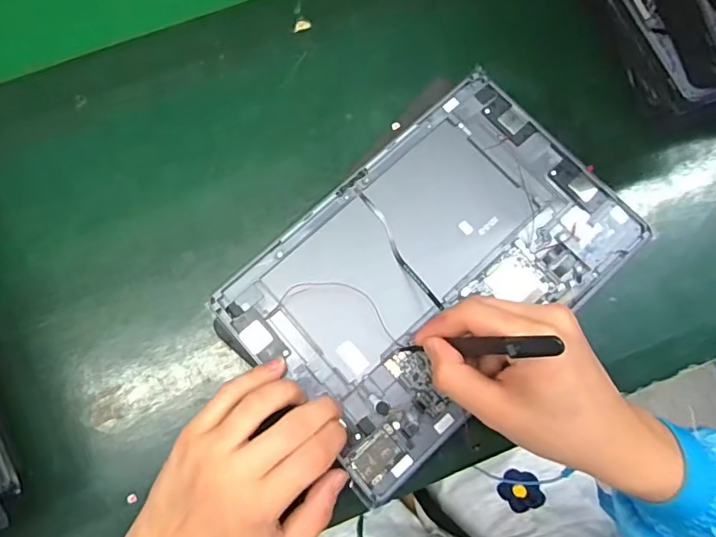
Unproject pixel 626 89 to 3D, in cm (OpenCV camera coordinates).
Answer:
(19.9, -13.3, 37.9)

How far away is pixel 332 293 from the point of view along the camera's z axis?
33.4 centimetres

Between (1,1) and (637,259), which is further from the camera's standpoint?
(1,1)

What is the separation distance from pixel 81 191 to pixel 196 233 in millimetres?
91

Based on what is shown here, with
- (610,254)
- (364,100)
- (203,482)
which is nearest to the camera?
(203,482)

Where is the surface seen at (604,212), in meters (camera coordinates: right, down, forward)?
(0.170, -0.039, 0.354)

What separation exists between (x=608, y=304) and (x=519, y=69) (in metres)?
0.189

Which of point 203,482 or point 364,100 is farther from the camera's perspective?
point 364,100

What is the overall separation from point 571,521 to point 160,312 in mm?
406

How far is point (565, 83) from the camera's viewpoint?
388 mm

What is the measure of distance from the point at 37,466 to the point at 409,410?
0.251 metres

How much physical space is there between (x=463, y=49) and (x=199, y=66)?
0.208 meters

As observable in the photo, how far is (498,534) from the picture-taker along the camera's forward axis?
0.490 m

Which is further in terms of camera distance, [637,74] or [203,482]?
[637,74]

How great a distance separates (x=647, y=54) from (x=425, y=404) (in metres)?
0.290

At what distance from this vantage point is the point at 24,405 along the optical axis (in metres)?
0.336

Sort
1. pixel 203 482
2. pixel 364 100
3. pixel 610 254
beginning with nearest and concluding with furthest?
pixel 203 482, pixel 610 254, pixel 364 100

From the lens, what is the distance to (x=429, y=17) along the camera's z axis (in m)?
0.402

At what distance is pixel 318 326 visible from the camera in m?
0.330

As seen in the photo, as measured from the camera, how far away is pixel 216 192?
1.183 ft

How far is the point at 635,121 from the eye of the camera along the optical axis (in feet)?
1.253

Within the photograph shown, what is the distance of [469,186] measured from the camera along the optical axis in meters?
0.357

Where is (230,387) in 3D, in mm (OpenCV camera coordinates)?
(-75, 70, 293)
